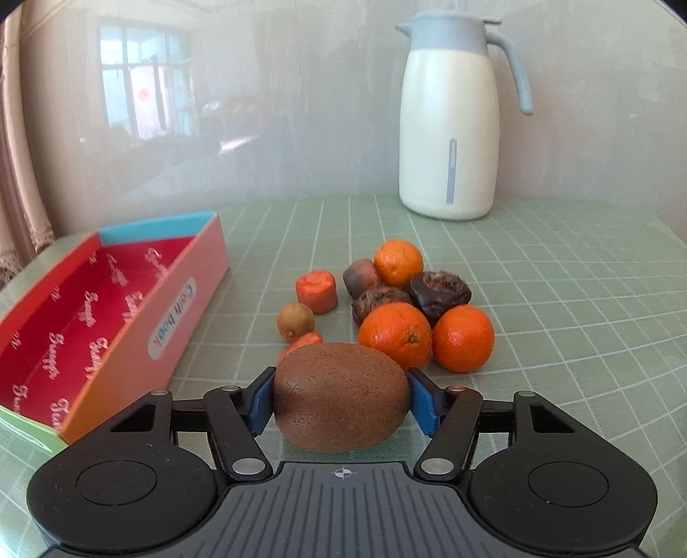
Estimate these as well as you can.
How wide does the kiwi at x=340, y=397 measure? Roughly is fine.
0.06 m
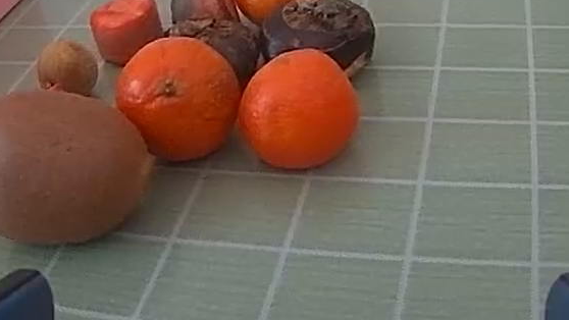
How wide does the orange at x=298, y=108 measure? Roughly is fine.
0.04 m
